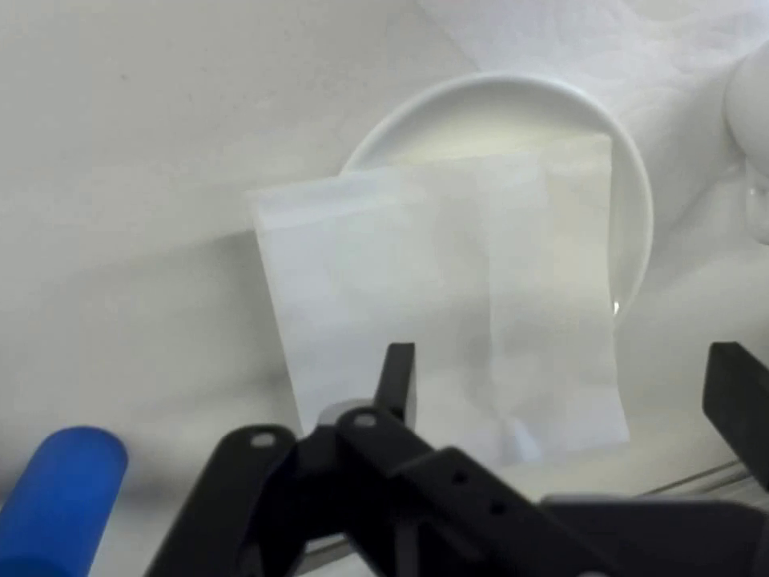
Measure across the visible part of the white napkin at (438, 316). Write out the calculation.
Actual size ≈ 12.1 cm
Edge pixels: (282, 341), (608, 291)
Size in pixels = √((608 − 282)² + (341 − 291)²) = 330 px
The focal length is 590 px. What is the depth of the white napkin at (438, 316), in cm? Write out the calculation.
Distance = focal length × actual size / size in pixels = 590 × 12.1 / 330 = 21.6 cm
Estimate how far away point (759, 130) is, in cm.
19.5
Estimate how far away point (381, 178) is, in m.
0.18
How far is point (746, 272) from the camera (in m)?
0.26
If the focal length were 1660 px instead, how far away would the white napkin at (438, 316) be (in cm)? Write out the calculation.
Distance = focal length × actual size / size in pixels = 1660 × 12.1 / 330 = 60.9 cm
